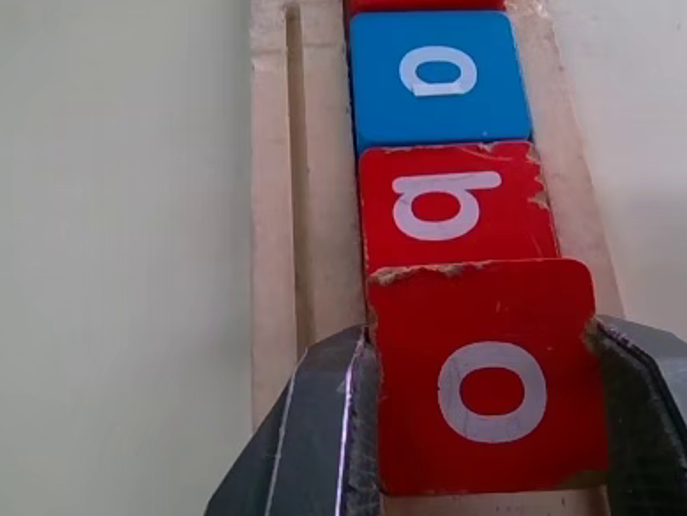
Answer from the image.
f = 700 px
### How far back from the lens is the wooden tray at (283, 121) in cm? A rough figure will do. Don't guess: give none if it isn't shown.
13

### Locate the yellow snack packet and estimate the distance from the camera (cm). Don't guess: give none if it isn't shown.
none

